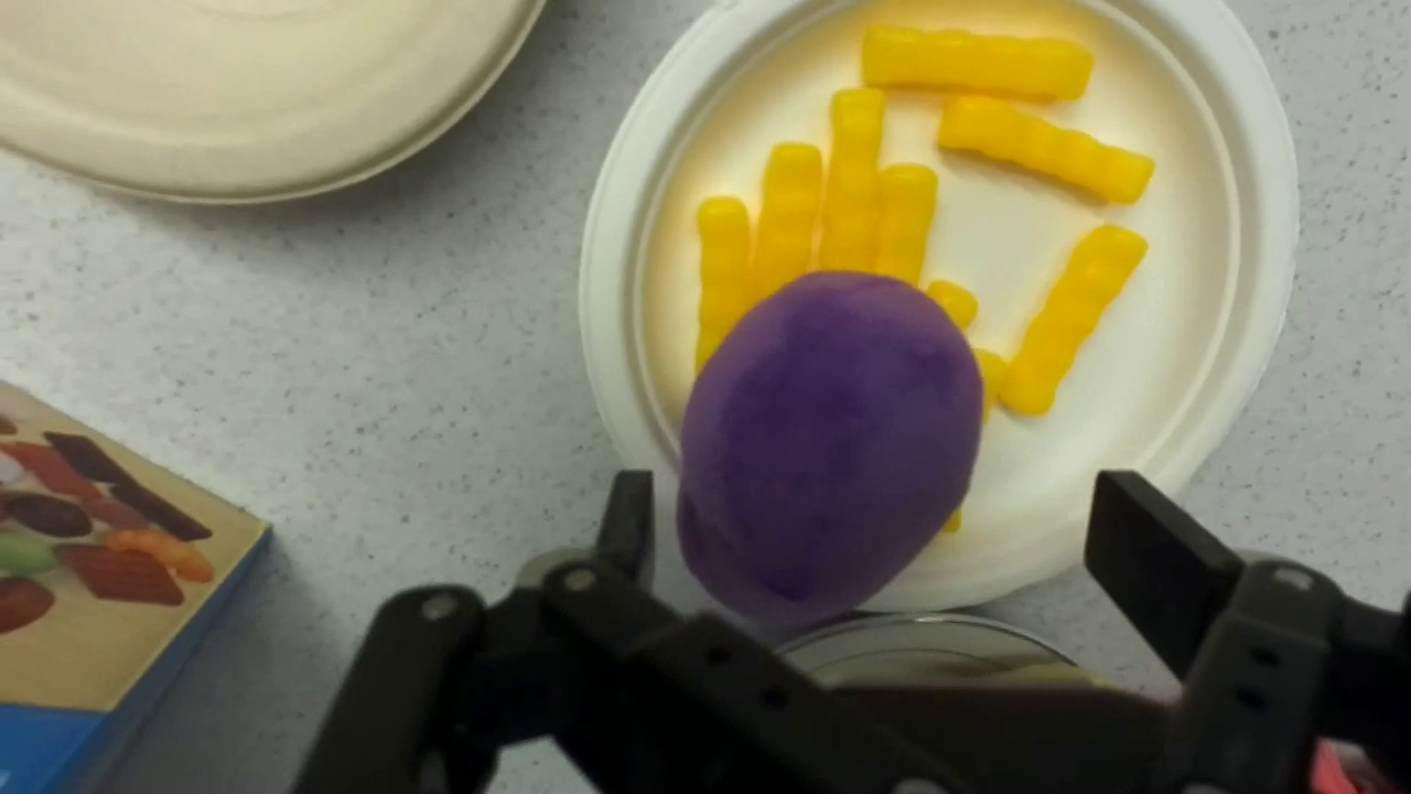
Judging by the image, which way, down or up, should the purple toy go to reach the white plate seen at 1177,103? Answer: up
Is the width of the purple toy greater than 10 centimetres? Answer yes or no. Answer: No.
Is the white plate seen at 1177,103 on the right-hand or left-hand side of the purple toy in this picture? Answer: right
